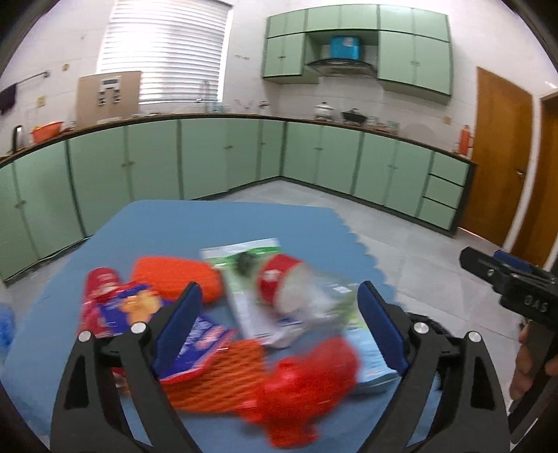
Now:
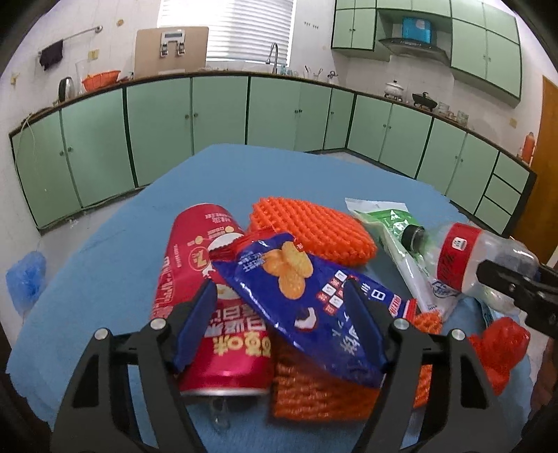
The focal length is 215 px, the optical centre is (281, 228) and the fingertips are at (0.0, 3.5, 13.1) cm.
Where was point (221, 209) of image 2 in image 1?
[110, 270]
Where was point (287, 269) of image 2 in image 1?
[138, 308]
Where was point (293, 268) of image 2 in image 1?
[143, 308]
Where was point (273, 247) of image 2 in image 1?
[131, 294]
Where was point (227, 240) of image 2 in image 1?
[106, 291]
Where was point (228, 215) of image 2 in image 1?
[114, 274]
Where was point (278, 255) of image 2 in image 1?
[135, 300]
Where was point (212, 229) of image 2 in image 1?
[99, 285]
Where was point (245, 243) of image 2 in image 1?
[116, 292]
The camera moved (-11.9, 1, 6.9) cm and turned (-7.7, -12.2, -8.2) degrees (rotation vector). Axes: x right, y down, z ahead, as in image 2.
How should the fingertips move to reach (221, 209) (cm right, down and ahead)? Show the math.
Same point in image 1: (110, 270)
Lens distortion: too large to triangulate
Estimated depth ≈ 17.2 cm
Right of the camera = (x − centre x) × depth ÷ focal length = (221 − 281) × 17.2 ÷ 215 = -4.8 cm
Down from the camera = (y − centre y) × depth ÷ focal length = (209 − 228) × 17.2 ÷ 215 = -1.5 cm
From the fingertips = (right, down, depth) − fingertips = (-4.8, -1.5, 17.2) − (0.0, 3.5, 13.1) = (-4.8, -5.0, 4.1) cm
Between the fingers? no
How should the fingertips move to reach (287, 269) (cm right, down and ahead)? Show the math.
Same point in image 1: (138, 308)
Lens distortion: too large to triangulate
Estimated depth ≈ 13.7 cm
Right of the camera = (x − centre x) × depth ÷ focal length = (287 − 281) × 13.7 ÷ 215 = 0.4 cm
Down from the camera = (y − centre y) × depth ÷ focal length = (269 − 228) × 13.7 ÷ 215 = 2.6 cm
From the fingertips = (right, down, depth) − fingertips = (0.4, 2.6, 13.7) − (0.0, 3.5, 13.1) = (0.4, -0.9, 0.6) cm
Between the fingers? maybe
